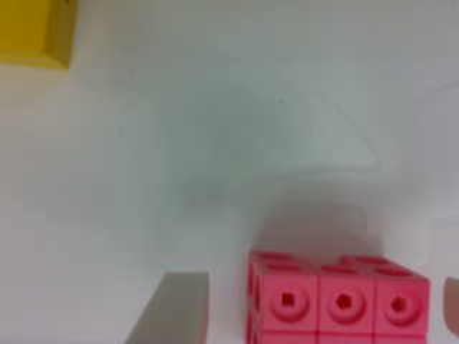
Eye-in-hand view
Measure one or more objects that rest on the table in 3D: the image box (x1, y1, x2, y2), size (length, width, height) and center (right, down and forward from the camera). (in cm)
1. pink cube block: [248, 252, 318, 333], [2.1, 2.1, 4.0], [1.9, 4.4, 17.0] cm
2. pink cube block: [366, 268, 430, 335], [2.0, 1.9, 4.0], [5.8, 4.6, 17.3] cm

